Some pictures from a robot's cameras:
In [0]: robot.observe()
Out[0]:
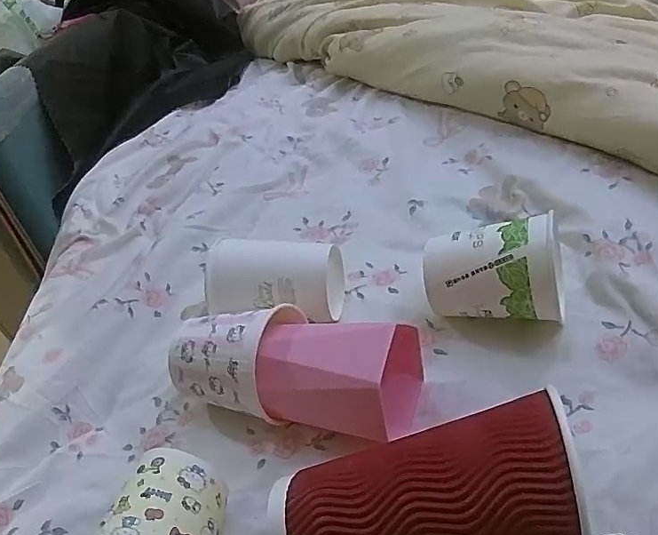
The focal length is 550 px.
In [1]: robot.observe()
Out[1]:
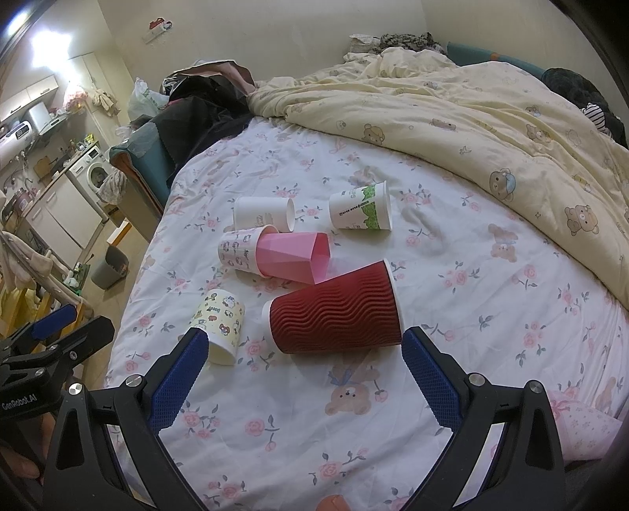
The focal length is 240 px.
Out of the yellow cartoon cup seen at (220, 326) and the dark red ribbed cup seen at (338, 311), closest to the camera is the dark red ribbed cup.
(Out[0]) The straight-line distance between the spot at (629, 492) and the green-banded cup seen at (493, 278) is 5.7 inches.
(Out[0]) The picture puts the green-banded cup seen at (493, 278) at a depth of 12.4 inches.
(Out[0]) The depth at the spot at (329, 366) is 10.9 inches.
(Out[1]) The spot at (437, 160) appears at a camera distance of 14.5 inches.
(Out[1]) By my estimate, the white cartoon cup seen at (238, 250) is 12.3 inches from the camera.
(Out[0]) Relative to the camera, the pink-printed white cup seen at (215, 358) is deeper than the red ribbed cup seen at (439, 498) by 4.8 inches.
